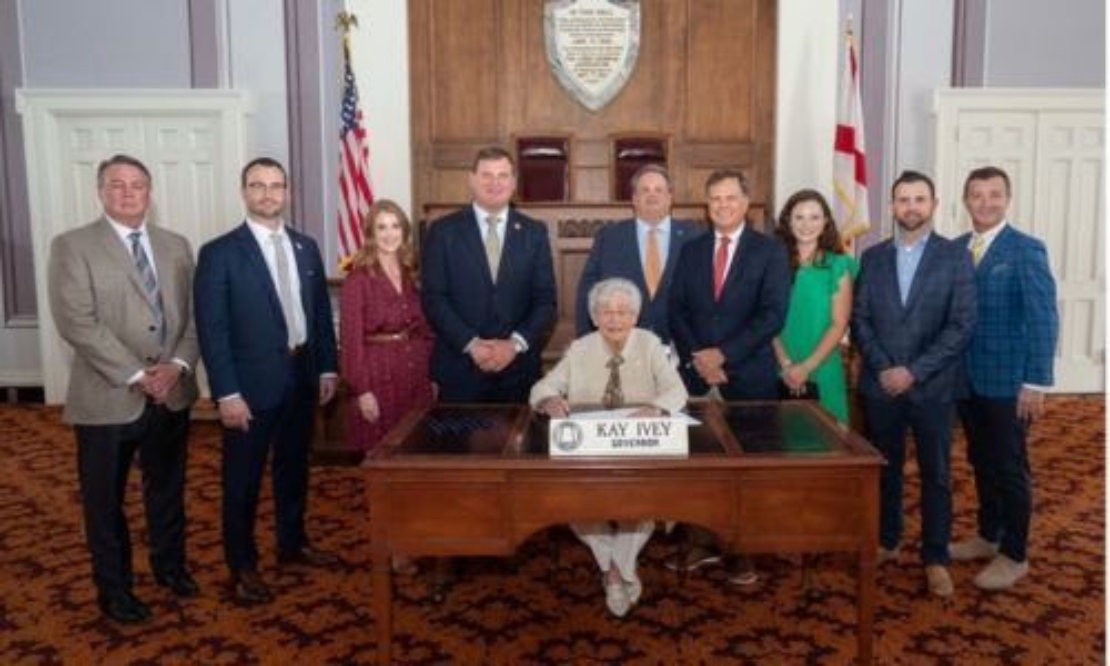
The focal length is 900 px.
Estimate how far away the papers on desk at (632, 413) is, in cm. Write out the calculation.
Edges: (572, 412), (700, 421)
Real span ≈ 36.7 cm
Span in the image = √((700 − 572)² + (421 − 412)²) = 128 px
Depth = focal length × real span ÷ span in the image = 900 × 36.7 ÷ 128 = 258.0 cm
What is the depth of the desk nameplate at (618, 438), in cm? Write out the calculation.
Edges: (548, 436), (689, 436)
Real span ≈ 38.1 cm
Span in the image = 689 − 548 = 141 px
Depth = focal length × real span ÷ span in the image = 900 × 38.1 ÷ 141 = 243.2 cm
